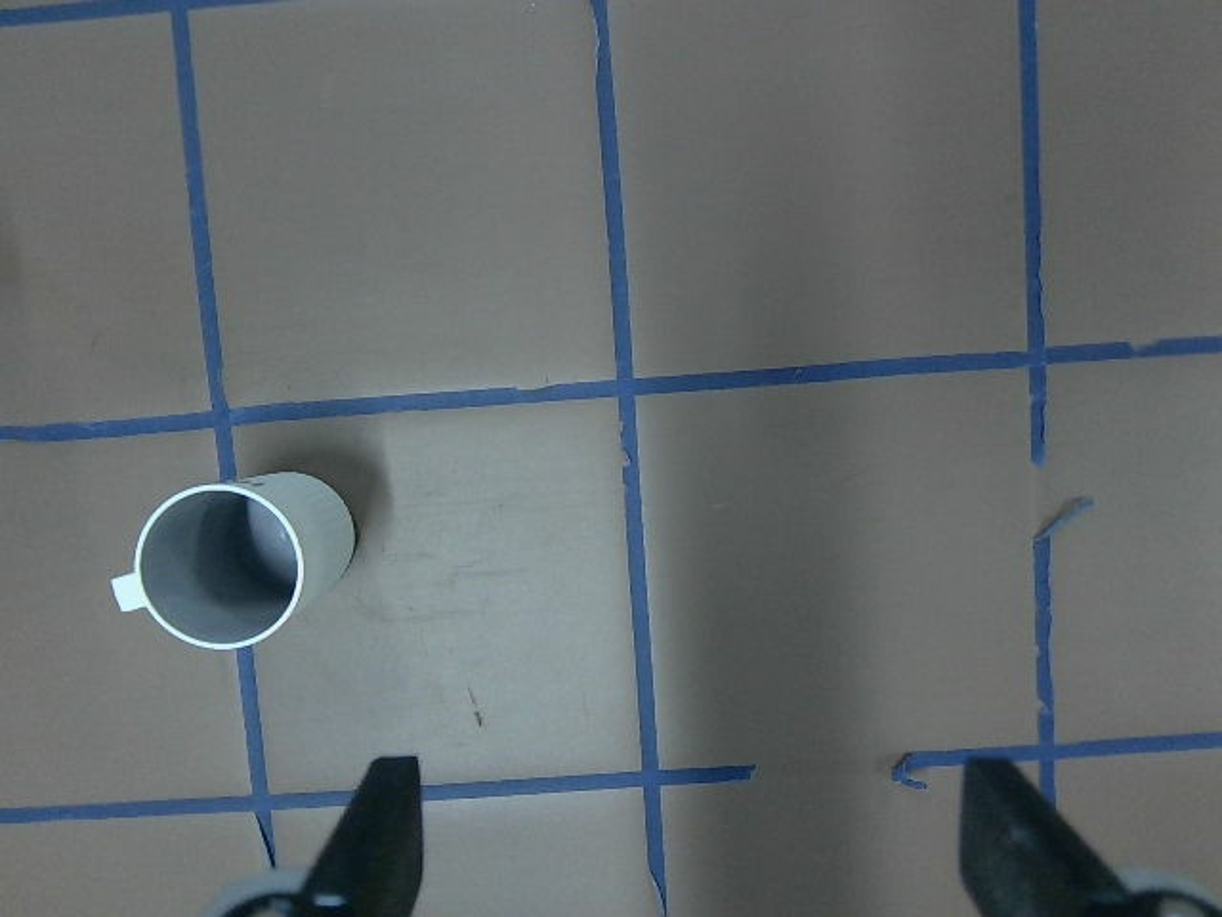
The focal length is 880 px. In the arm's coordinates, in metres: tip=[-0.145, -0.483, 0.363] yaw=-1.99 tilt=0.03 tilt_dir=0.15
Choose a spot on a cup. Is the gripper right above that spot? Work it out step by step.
Cup: pixel (226, 562)
Going straight down, the gripper lands at: (648, 509)
Gap right in the picture: about -0.245 m
Gap up in the picture: about -0.028 m
Picture right, in the arm's axes = (cos(yaw), sin(yaw)) = (cos(-1.99), sin(-1.99)) = (-0.407, -0.913)
Picture up, in the arm's axes = (-sin(yaw), cos(yaw)) = (0.913, -0.407)
Move = gap right * picture right + gap up * picture up = -0.245 * (-0.407, -0.913) + (-0.028) * (0.913, -0.407) = (0.074, 0.235) m
New position = tip + move = (-0.145, -0.483) + (0.074, 0.235) = (-0.071, -0.248) m
Length of the move = sqrt(0.074^2 + 0.235^2) = 0.246 m
Lined up (within 0.02 m)? 0.246 >= 0.02, so no
